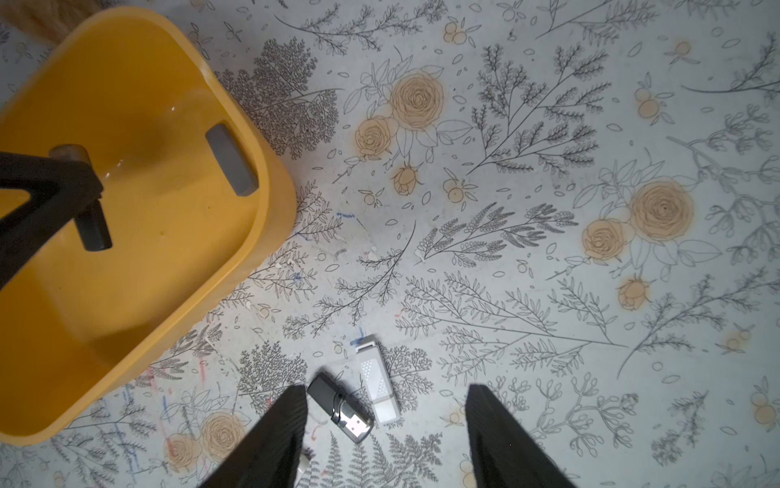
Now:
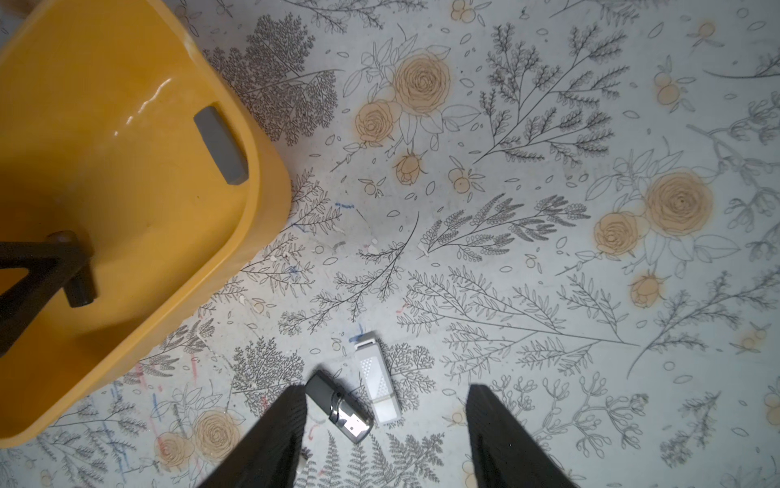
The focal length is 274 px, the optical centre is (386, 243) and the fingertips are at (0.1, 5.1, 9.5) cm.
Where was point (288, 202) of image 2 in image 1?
[293, 212]
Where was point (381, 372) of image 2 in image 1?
[380, 374]
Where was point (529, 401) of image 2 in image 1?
[523, 401]
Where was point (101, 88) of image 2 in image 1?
[120, 108]
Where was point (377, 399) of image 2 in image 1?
[377, 400]
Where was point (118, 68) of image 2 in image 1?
[136, 90]
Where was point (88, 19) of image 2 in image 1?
[112, 48]
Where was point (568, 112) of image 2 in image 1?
[555, 126]
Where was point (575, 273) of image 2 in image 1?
[565, 277]
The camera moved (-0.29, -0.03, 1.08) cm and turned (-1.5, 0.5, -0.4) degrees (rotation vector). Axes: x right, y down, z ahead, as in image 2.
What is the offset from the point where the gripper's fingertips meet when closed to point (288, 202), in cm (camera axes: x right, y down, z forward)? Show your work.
Same point in image 1: (293, 212)
Lens distortion: small
With the camera's turn undone = (293, 212) rotated by (1.5, -0.5, 0.4) degrees = (290, 204)
Shift in x = 290 - 288 = 2 px, too small to triangulate
Estimated depth ≈ 18.9 cm
Right of the camera ≈ -6.8 cm
Down from the camera ≈ -2.6 cm
From the fingertips = (right, down, depth) - fingertips = (-6.8, -2.6, 18.9) - (0.1, 5.1, 9.5) = (-6.9, -7.7, 9.4) cm
Between the fingers? no
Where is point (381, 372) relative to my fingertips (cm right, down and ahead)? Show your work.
Same point in image 1: (380, 374)
Lens distortion: small
With the camera's turn undone = (380, 374) rotated by (1.5, -0.5, 0.4) degrees = (377, 365)
Shift in y = 365 - 372 = -7 px, too small to triangulate
Estimated depth ≈ 18.9 cm
Right of the camera ≈ -0.4 cm
Down from the camera ≈ 8.3 cm
From the fingertips = (right, down, depth) - fingertips = (-0.4, 8.3, 18.9) - (0.1, 5.1, 9.5) = (-0.5, 3.2, 9.4) cm
Between the fingers? no
